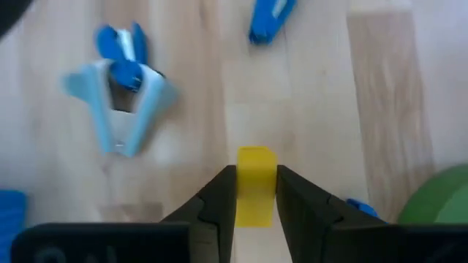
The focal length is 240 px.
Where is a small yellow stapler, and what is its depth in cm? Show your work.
Position in the image: (255, 183)
Opposite edges: (255, 226), (257, 146)
Span in the image = sqrt((257 - 255)^2 + (226 - 146)^2) = 80 px
Actual span: about 3.7 cm
Distance = focal length * actual span / span in the image = 240 * 3.7 / 80 = 11.1 cm
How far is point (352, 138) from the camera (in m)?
0.154
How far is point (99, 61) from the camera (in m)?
0.130
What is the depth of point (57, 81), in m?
0.153
